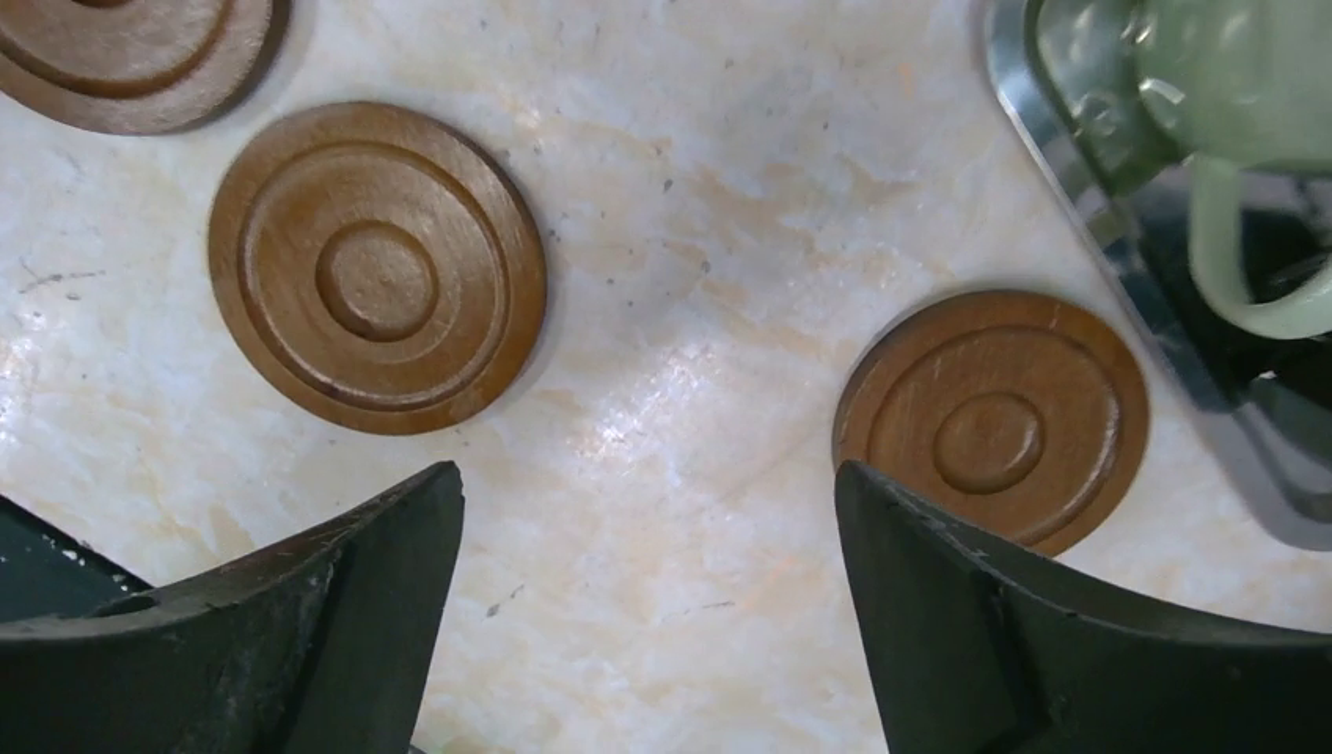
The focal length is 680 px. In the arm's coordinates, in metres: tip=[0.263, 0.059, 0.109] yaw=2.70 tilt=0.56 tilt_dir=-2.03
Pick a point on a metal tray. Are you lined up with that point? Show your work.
Metal tray: at (1251, 377)
Spot straight below the gripper: (650, 356)
Offset right in the image ≈ 0.209 m
Offset up in the image ≈ -0.004 m
Image right, in the arm's axes = (cos(yaw), sin(yaw)) = (cos(2.70), sin(2.70)) = (-0.904, 0.427)
Image up, in the arm's axes = (-sin(yaw), cos(yaw)) = (-0.427, -0.904)
Move = offset right * image right + offset up * image up = 0.209 * (-0.904, 0.427) + (-0.004) * (-0.427, -0.904) = (-0.187, 0.093) m
Goal = tip + move = (0.263, 0.059) + (-0.187, 0.093) = (0.076, 0.152) m
Distance to move = sqrt((-0.187)^2 + 0.093^2) = 0.209 m
Lined up (within 0.02 m)? 0.209 >= 0.02, so no
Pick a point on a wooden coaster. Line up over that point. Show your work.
Wooden coaster: at (376, 259)
Spot straight below the gripper: (650, 356)
Offset right in the image ≈ -0.091 m
Offset up in the image ≈ 0.033 m
Image right, in the arm's axes = (cos(yaw), sin(yaw)) = (cos(2.70), sin(2.70)) = (-0.904, 0.427)
Image up, in the arm's axes = (-sin(yaw), cos(yaw)) = (-0.427, -0.904)
Move = offset right * image right + offset up * image up = -0.091 * (-0.904, 0.427) + 0.033 * (-0.427, -0.904) = (0.068, -0.069) m
Goal = tip + move = (0.263, 0.059) + (0.068, -0.069) = (0.331, -0.010) m
Distance to move = sqrt(0.068^2 + (-0.069)^2) = 0.097 m
Lined up before moving (within 0.02 m)? 0.097 >= 0.02, so no
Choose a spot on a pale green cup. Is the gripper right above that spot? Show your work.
Pale green cup: at (1232, 54)
Spot straight below the gripper: (650, 356)
Offset right in the image ≈ 0.169 m
Offset up in the image ≈ 0.096 m
Image right, in the arm's axes = (cos(yaw), sin(yaw)) = (cos(2.70), sin(2.70)) = (-0.904, 0.427)
Image up, in the arm's axes = (-sin(yaw), cos(yaw)) = (-0.427, -0.904)
Move = offset right * image right + offset up * image up = 0.169 * (-0.904, 0.427) + 0.096 * (-0.427, -0.904) = (-0.194, -0.015) m
Goal = tip + move = (0.263, 0.059) + (-0.194, -0.015) = (0.069, 0.044) m
Distance to move = sqrt((-0.194)^2 + (-0.015)^2) = 0.195 m
Lined up (within 0.02 m)? 0.195 >= 0.02, so no
